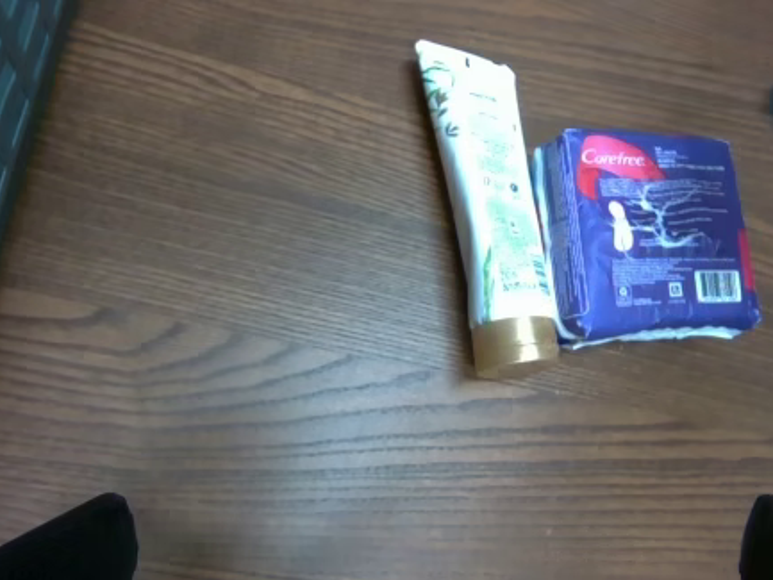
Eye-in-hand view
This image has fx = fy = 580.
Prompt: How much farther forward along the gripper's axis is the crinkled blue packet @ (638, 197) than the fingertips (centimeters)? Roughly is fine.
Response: 27 cm

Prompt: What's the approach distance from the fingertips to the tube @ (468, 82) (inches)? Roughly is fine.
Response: 12 in

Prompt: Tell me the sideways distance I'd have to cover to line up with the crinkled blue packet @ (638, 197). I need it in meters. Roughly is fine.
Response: Right: 0.12 m

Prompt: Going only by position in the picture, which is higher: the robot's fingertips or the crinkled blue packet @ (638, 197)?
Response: The crinkled blue packet @ (638, 197)

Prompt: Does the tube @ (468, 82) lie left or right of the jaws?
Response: Right

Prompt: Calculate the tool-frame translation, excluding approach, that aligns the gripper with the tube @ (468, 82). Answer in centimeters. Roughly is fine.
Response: Right: 2 cm; up: 5 cm

